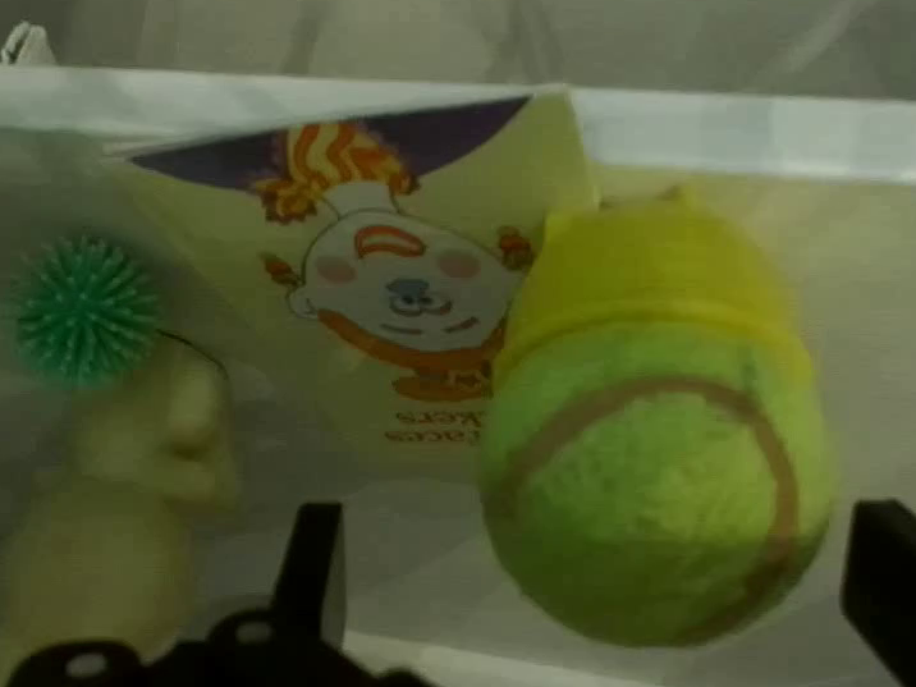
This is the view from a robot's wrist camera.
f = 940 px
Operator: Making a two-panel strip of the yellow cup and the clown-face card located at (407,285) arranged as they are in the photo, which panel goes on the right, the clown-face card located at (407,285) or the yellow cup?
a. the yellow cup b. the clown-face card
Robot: a.
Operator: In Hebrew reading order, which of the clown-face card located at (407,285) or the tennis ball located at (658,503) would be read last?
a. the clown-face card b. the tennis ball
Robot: a.
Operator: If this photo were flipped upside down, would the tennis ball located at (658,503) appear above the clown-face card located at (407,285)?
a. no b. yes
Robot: b.
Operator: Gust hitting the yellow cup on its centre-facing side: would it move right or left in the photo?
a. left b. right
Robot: b.
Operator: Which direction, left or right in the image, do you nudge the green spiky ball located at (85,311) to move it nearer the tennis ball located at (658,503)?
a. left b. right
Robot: b.
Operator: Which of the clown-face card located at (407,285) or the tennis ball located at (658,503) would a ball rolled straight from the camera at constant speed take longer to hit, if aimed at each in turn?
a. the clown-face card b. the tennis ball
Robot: a.
